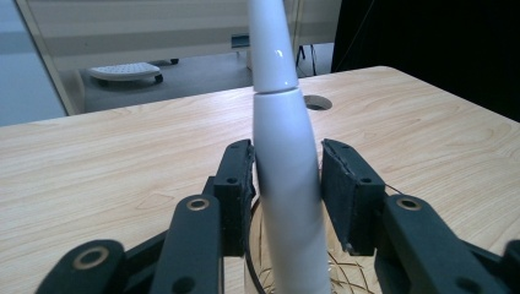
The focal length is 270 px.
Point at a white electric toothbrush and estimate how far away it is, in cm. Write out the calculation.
Position in the image: (282, 129)
Edges: (256, 150), (314, 144)
Size in pixels = sqrt((314 - 256)^2 + (150 - 144)^2) = 58 px
Physical size ≈ 2.1 cm
Distance = focal length * physical size / size in pixels = 270 * 2.1 / 58 = 9.8 cm
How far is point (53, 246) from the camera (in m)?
0.194
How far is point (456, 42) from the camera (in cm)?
99.1
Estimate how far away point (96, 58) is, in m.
1.105
